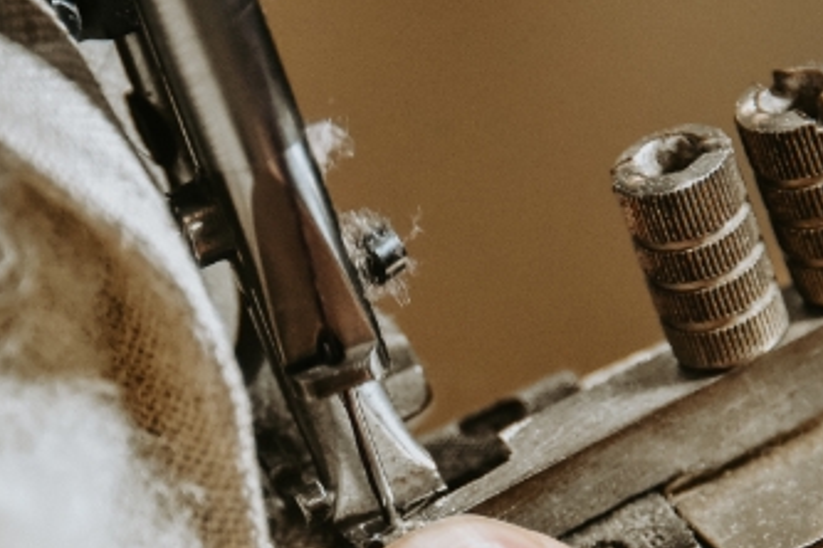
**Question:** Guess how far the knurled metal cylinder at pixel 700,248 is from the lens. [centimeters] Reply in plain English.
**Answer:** The depth of the knurled metal cylinder at pixel 700,248 is 17.4 centimeters.

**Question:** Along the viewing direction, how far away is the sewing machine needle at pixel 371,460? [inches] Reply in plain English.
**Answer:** In camera coordinates, the sewing machine needle at pixel 371,460 has a depth of 6.4 inches.

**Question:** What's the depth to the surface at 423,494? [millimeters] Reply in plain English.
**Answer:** The distance from the camera to the surface at 423,494 is 167 millimeters.

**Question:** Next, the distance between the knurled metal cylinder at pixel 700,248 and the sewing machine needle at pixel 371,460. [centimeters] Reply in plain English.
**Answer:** Between the knurled metal cylinder at pixel 700,248 and the sewing machine needle at pixel 371,460, the distance is 3.4 centimeters.

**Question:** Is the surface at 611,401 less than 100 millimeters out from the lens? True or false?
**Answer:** False

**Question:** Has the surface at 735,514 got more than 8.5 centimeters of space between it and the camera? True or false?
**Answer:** True

